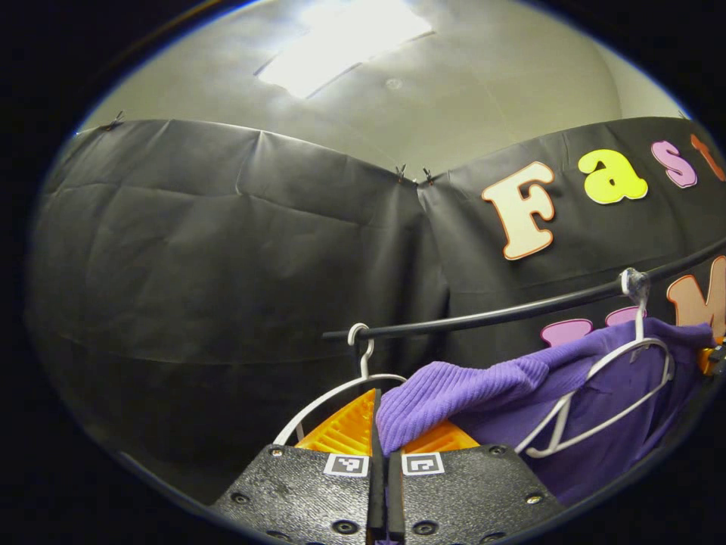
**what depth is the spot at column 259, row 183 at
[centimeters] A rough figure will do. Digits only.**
51

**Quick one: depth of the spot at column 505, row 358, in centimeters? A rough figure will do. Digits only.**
57

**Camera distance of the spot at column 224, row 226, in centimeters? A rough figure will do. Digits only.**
42

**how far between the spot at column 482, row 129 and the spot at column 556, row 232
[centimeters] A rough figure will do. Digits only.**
76

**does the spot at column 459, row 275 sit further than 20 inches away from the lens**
yes

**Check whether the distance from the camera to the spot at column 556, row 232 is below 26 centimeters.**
no

